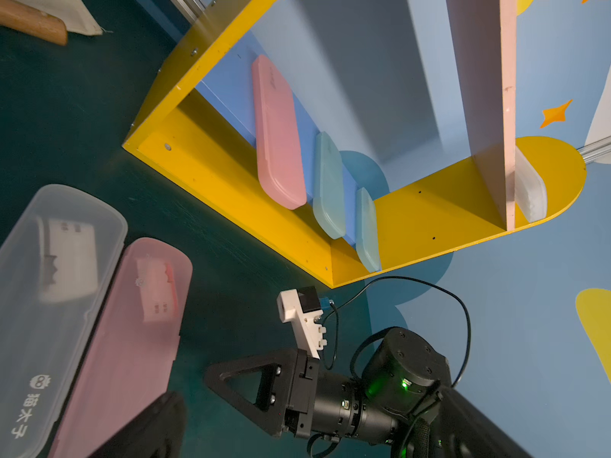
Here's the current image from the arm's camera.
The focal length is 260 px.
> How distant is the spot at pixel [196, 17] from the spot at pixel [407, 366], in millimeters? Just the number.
522
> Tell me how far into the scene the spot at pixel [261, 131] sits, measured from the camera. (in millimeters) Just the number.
313
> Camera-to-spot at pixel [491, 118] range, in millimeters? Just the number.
357
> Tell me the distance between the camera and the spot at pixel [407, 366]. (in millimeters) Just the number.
210
